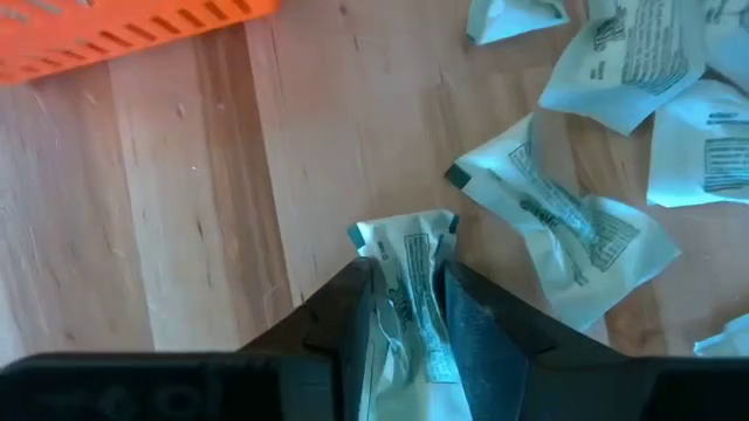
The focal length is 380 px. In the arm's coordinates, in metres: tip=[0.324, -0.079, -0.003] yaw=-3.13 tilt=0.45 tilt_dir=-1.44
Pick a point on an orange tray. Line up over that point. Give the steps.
Orange tray: at (61, 34)
Spot straight below the gripper: (412, 280)
Error right in the picture ≈ -0.088 m
Error up in the picture ≈ 0.062 m
Picture right, in the arm's axes = (cos(yaw), sin(yaw)) = (cos(-3.13), sin(-3.13)) = (-1.000, -0.012)
Picture up, in the arm's axes = (-sin(yaw), cos(yaw)) = (0.012, -1.000)
Move = error right * picture right + error up * picture up = -0.088 * (-1.000, -0.012) + 0.062 * (0.012, -1.000) = (0.089, -0.061) m
Goal = tip + move = (0.324, -0.079) + (0.089, -0.061) = (0.413, -0.140) m
Length of the move = sqrt(0.089^2 + (-0.061)^2) = 0.108 m
Lined up before the move (within 0.02 m)? 0.108 >= 0.02, so no
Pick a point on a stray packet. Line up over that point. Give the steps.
Stray packet: at (630, 62)
Spot straight below the gripper: (412, 280)
Error right in the picture ≈ 0.056 m
Error up in the picture ≈ 0.055 m
Picture right, in the arm's axes = (cos(yaw), sin(yaw)) = (cos(-3.13), sin(-3.13)) = (-1.000, -0.012)
Picture up, in the arm's axes = (-sin(yaw), cos(yaw)) = (0.012, -1.000)
Move = error right * picture right + error up * picture up = 0.056 * (-1.000, -0.012) + 0.055 * (0.012, -1.000) = (-0.055, -0.056) m
Goal = tip + move = (0.324, -0.079) + (-0.055, -0.056) = (0.269, -0.135) m
Length of the move = sqrt((-0.055)^2 + (-0.056)^2) = 0.078 m
Lined up before the move (within 0.02 m)? 0.078 >= 0.02, so no
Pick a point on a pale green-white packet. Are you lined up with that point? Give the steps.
Pale green-white packet: at (599, 246)
Spot straight below the gripper: (412, 280)
Error right in the picture ≈ 0.051 m
Error up in the picture ≈ 0.009 m
Picture right, in the arm's axes = (cos(yaw), sin(yaw)) = (cos(-3.13), sin(-3.13)) = (-1.000, -0.012)
Picture up, in the arm's axes = (-sin(yaw), cos(yaw)) = (0.012, -1.000)
Move = error right * picture right + error up * picture up = 0.051 * (-1.000, -0.012) + 0.009 * (0.012, -1.000) = (-0.051, -0.010) m
Goal = tip + move = (0.324, -0.079) + (-0.051, -0.010) = (0.273, -0.089) m
Length of the move = sqrt((-0.051)^2 + (-0.010)^2) = 0.052 m
Lined up (within 0.02 m)? 0.052 >= 0.02, so no
